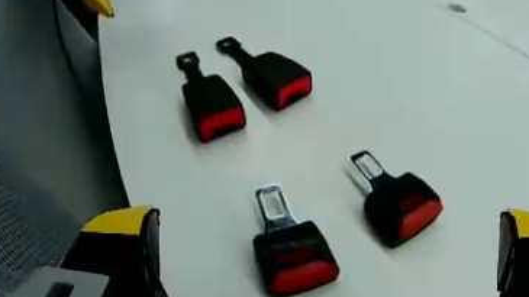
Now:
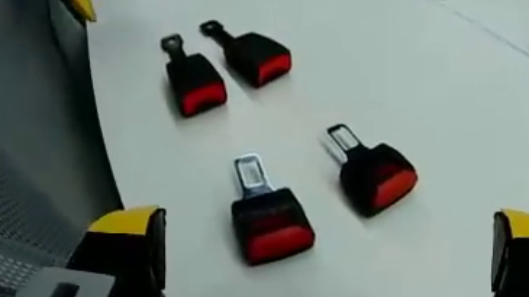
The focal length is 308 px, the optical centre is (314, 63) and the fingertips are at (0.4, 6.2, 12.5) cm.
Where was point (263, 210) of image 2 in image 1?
[287, 244]
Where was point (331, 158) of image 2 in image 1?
[355, 187]
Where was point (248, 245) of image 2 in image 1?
[271, 279]
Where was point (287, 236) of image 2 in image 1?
[311, 270]
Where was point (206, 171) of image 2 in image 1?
[227, 201]
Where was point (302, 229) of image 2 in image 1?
[326, 263]
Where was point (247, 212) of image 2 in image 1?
[270, 246]
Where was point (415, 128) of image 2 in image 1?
[437, 151]
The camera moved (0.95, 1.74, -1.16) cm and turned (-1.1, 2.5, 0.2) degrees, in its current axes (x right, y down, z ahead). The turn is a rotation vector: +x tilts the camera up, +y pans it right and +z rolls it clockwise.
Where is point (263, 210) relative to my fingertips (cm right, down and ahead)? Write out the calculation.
In image 1: (287, 244)
Lens distortion: too large to triangulate
Depth by eye ≈ 19.7 cm
Right of the camera ≈ -3.6 cm
Down from the camera ≈ 10.3 cm
From the fingertips = (right, down, depth) - fingertips = (-3.6, 10.3, 19.7) - (0.4, 6.2, 12.5) = (-4.0, 4.1, 7.2) cm
Would the fingertips close on that exact spot? no
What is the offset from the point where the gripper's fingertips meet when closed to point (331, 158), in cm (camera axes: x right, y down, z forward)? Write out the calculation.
In image 1: (355, 187)
Lens distortion: too large to triangulate
Depth by eye ≈ 27.0 cm
Right of the camera ≈ 1.5 cm
Down from the camera ≈ 8.6 cm
From the fingertips = (right, down, depth) - fingertips = (1.5, 8.6, 27.0) - (0.4, 6.2, 12.5) = (1.1, 2.4, 14.5) cm
Would the fingertips close on that exact spot? no
